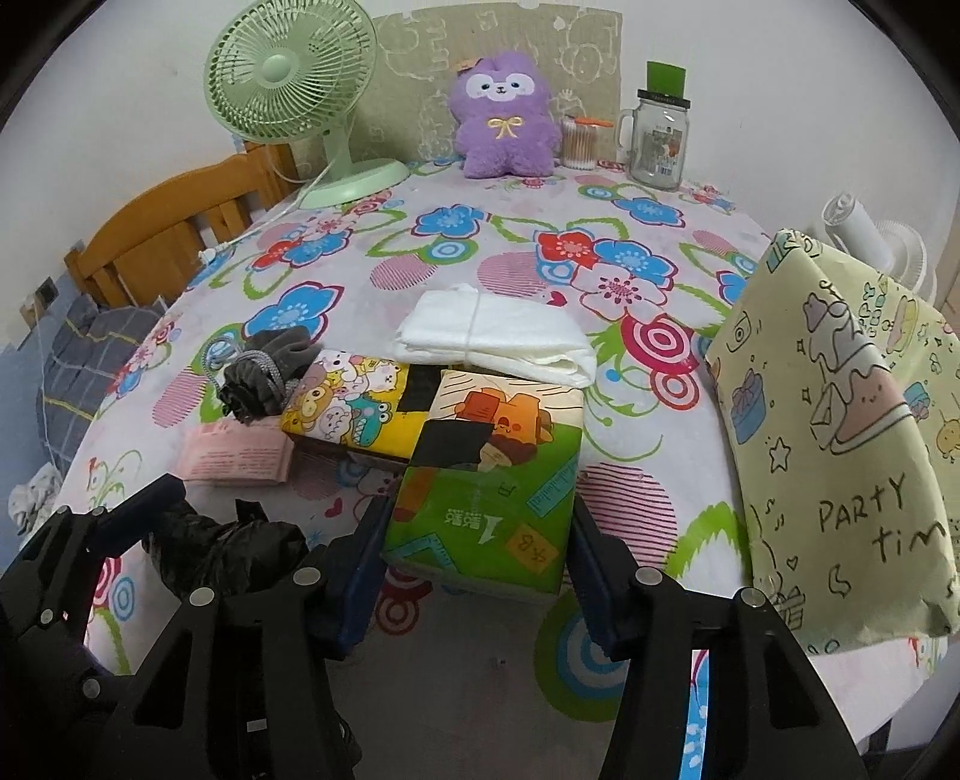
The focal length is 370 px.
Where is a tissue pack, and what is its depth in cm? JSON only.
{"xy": [485, 499], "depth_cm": 10.4}
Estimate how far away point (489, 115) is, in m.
0.357
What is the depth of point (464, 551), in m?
0.097
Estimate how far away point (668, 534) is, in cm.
13.3
